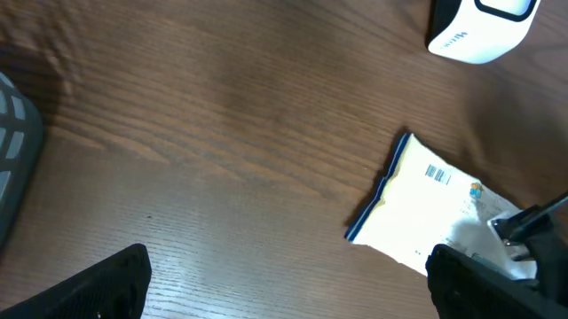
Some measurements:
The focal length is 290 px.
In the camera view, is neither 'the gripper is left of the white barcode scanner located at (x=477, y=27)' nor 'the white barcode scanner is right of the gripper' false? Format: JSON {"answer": "yes"}
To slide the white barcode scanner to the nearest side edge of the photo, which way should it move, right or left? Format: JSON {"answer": "right"}
